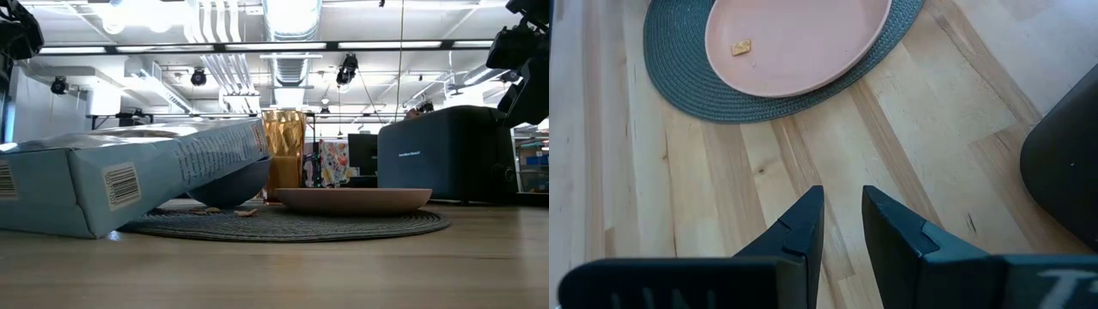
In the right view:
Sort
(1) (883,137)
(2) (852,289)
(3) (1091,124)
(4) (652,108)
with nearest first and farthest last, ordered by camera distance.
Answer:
(3) (1091,124) → (2) (852,289) → (1) (883,137) → (4) (652,108)

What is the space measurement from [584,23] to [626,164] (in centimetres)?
25.5

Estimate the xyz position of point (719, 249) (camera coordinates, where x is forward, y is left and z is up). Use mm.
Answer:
(250, 93, -87)

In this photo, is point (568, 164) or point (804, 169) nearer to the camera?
point (804, 169)

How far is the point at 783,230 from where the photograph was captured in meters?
0.070

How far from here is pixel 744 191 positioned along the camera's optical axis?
25.9 cm

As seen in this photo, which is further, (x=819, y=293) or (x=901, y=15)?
(x=901, y=15)

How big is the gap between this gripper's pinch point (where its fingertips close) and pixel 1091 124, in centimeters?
12.1

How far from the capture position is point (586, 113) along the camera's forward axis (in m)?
0.352

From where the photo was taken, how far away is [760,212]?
0.249 meters

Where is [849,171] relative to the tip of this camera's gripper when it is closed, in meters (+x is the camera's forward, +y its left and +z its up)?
(0.126, -0.011, 0.004)

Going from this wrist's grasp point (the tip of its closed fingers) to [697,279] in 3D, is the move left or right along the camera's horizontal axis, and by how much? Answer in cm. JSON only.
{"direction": "left", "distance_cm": 2.6}

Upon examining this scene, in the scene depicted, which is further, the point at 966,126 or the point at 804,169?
the point at 804,169

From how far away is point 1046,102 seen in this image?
205mm

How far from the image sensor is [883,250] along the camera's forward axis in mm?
85

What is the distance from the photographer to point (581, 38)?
0.394m

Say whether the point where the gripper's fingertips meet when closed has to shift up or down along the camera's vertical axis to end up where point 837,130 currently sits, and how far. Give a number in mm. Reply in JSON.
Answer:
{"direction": "up", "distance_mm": 39}

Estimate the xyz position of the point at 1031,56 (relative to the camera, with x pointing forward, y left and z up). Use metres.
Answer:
(0.217, -0.164, 0.077)

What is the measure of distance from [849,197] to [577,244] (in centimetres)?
30.1

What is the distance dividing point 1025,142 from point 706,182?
0.275m

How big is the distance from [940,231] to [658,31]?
406 mm

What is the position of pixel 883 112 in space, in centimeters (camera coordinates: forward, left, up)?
(24.0, -5.3, 3.5)

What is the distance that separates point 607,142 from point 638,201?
0.322 feet

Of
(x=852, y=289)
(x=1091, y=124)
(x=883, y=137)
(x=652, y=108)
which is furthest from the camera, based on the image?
(x=652, y=108)

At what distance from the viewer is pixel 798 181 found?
0.807ft

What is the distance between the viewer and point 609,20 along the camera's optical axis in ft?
1.269

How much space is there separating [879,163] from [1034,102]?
0.124 meters
